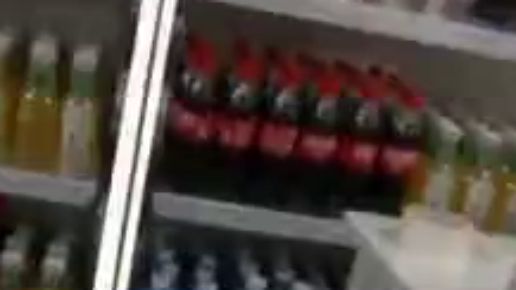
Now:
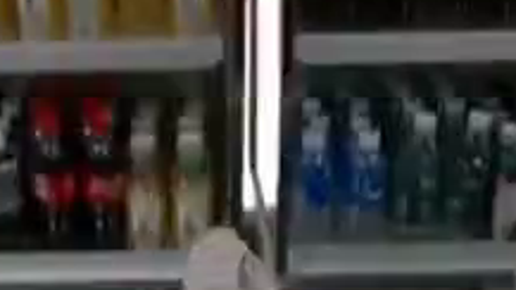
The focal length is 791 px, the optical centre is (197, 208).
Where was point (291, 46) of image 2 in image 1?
[150, 199]
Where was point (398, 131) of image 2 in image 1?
[235, 288]
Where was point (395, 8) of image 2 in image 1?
[244, 185]
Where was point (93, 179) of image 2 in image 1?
out of view
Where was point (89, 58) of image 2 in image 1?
out of view
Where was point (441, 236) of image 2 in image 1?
out of view
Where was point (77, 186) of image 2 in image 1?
out of view
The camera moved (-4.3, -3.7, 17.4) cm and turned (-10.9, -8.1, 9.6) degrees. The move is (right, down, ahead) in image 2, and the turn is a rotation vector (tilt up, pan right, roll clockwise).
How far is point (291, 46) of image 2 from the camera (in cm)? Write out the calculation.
Same point in image 1: (150, 199)
Lens distortion: small
With the camera's turn undone = (150, 199) rotated by (10.9, 8.1, -9.6) degrees = (248, 45)
Disparity in x = 248 − 291 = -43 px
Pixels from centre = 248 − 197 = 51 px
Depth = (focal length × move right − pixels from centre × move ahead) / disparity = (791 × (-4.3) − 51 × 17.4) / (-43) = (-3401.3 − 887.4) / (-43) = -4288.7 / (-43) = 99.7 cm
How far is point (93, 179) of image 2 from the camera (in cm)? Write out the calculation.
Same point in image 1: out of view, so can't triangulate
Depth by eye ≈ 117.1 cm
